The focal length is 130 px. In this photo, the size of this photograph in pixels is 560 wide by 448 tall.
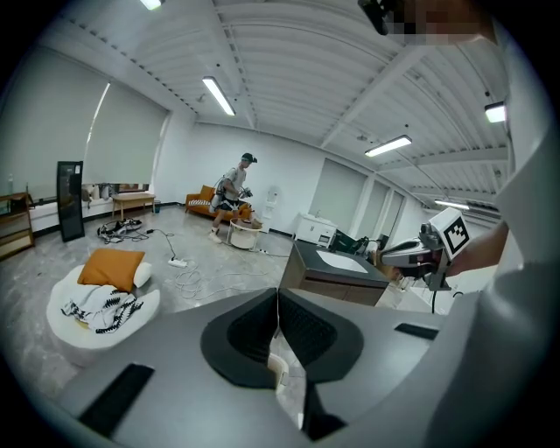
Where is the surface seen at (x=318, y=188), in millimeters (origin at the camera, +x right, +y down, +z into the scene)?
(1263, -1067, 3706)

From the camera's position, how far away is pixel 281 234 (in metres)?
3.927

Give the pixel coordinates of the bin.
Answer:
(283, 372)

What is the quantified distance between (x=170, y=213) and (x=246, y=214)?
195.7cm

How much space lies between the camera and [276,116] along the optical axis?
2.606m

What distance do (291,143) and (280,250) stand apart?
2938 millimetres

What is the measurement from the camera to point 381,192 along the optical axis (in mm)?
3764

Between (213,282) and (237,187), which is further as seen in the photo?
(237,187)

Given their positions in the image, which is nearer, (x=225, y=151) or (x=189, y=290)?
(x=189, y=290)

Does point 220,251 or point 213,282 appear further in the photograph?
point 220,251

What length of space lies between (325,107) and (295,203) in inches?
96.87

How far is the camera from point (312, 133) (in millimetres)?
2948

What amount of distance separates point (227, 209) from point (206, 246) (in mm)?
734

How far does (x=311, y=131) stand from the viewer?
287.8 centimetres

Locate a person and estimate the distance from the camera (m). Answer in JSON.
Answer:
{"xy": [234, 189], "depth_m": 2.126}

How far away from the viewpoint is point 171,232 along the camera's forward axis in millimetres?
2047

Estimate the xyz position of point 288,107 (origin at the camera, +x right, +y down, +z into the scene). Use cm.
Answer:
(24.9, -237.8, 213.9)

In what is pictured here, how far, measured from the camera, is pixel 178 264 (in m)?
1.361

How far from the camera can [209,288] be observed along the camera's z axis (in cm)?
124.8
